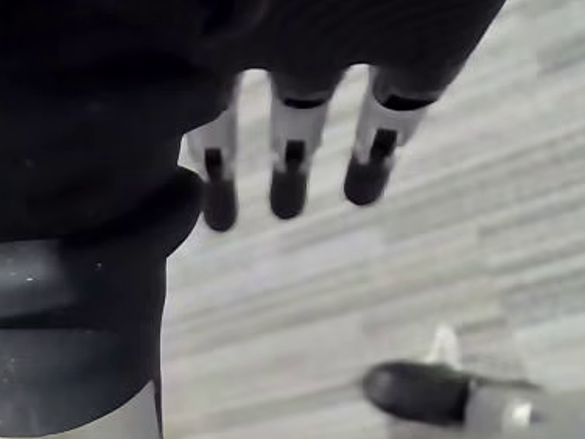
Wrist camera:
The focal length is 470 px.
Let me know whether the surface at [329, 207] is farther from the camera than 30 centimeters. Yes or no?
Yes
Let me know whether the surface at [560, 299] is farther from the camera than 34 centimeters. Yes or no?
Yes
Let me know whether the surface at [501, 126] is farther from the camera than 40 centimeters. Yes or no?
Yes
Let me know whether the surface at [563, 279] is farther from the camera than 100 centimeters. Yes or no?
No
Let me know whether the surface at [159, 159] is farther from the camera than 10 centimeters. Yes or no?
No
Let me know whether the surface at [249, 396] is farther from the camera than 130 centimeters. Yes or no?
No
